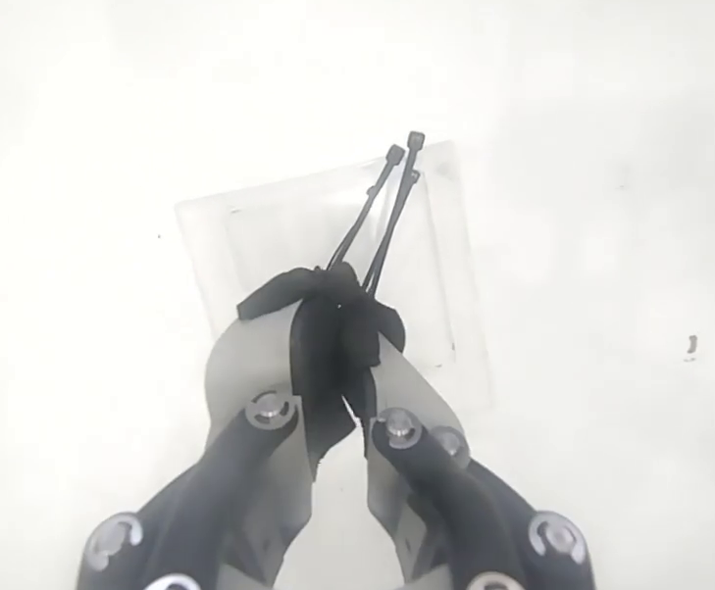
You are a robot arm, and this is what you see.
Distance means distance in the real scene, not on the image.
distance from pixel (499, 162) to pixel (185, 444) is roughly 189 millimeters
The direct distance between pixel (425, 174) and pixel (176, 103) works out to 106 millimeters.
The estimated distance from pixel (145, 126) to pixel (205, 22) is 47 millimeters.
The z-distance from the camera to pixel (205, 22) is 174 millimeters.
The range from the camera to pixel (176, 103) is 179 millimeters.
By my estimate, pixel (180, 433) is 200 millimeters from the camera.
